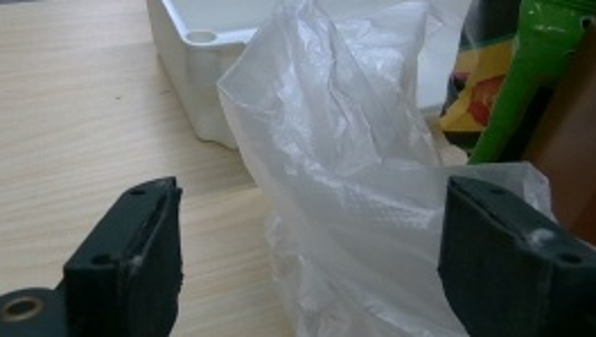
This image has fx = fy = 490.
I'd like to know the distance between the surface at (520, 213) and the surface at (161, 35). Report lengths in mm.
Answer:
294
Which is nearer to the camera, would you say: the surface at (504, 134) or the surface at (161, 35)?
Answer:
surface at (504, 134)
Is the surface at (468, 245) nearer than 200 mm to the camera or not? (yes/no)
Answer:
yes
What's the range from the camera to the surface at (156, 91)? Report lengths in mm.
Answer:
357
